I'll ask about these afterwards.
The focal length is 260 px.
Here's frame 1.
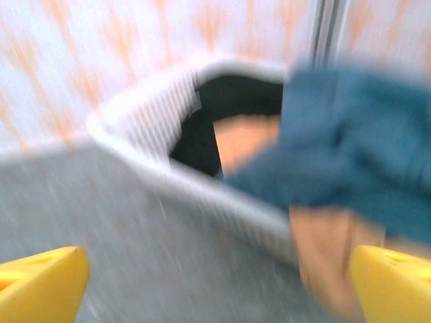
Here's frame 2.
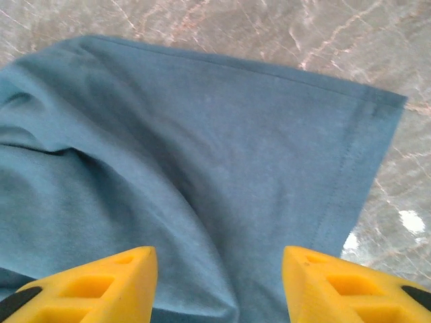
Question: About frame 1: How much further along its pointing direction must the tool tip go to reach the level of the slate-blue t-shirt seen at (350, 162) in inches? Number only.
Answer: 4

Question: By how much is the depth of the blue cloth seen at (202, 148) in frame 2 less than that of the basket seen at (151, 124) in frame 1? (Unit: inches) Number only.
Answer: 8

